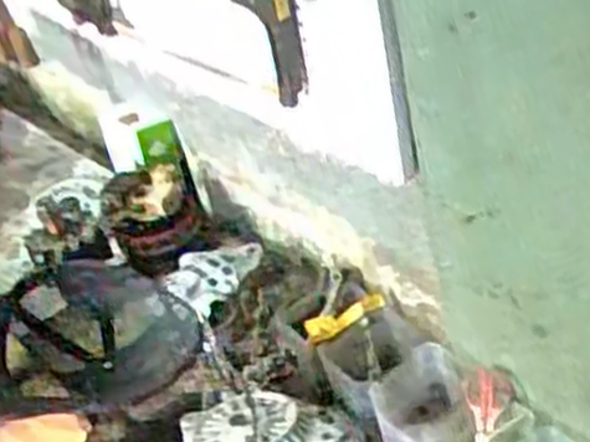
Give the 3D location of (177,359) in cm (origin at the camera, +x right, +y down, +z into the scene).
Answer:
(-13.0, 15.7, 114.0)

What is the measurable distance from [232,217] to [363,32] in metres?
0.52

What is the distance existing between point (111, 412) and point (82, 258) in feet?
0.69

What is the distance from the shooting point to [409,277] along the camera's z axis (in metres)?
1.16

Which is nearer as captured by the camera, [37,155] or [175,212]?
[175,212]

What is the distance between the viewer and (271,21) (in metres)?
0.96

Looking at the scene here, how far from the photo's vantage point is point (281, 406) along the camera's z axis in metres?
1.06

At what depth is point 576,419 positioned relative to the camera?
980mm

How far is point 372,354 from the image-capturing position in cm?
114.8

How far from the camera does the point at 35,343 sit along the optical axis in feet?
4.01

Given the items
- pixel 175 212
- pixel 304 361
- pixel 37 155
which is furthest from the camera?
pixel 37 155

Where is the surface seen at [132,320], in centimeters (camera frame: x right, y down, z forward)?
(-19.6, 12.5, 125.7)

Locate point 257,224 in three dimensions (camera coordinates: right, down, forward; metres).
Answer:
(-0.047, 0.006, 1.353)

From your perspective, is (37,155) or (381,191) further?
(37,155)

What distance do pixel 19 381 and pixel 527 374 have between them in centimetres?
58.1

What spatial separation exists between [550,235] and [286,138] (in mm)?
356

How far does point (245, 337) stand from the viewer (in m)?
1.15

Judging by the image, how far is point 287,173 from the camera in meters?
1.20

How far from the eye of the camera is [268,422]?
3.417 ft

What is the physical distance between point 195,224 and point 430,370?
0.39m

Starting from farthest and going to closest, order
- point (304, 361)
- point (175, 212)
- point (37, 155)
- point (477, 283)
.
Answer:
1. point (37, 155)
2. point (175, 212)
3. point (304, 361)
4. point (477, 283)

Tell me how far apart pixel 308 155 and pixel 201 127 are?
0.25m
